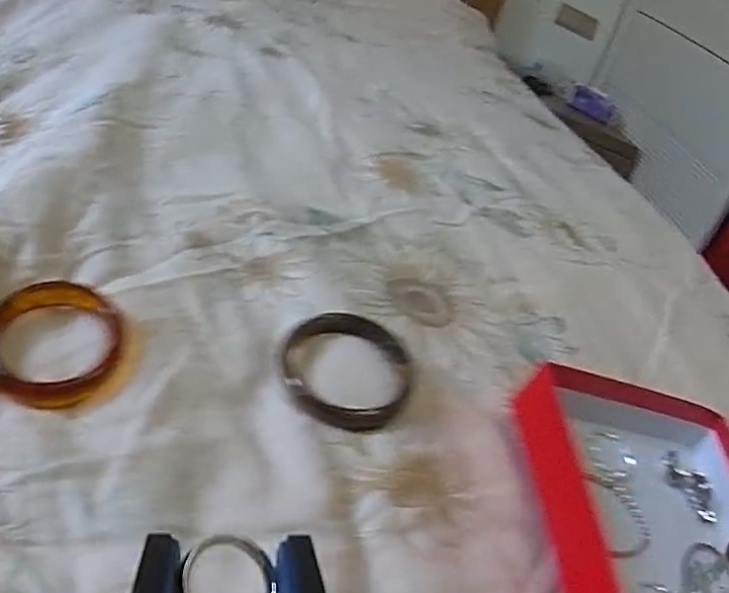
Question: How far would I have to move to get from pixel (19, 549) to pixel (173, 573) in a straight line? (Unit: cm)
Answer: Approx. 15.6 cm.

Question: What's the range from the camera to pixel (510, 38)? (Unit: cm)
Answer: Approx. 196.5 cm.

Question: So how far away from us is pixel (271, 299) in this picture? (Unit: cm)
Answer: Approx. 37.9 cm.

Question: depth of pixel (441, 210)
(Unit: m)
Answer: Approx. 0.569 m.

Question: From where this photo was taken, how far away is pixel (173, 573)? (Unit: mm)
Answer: Approx. 99 mm.

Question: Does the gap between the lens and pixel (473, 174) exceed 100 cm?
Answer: No.

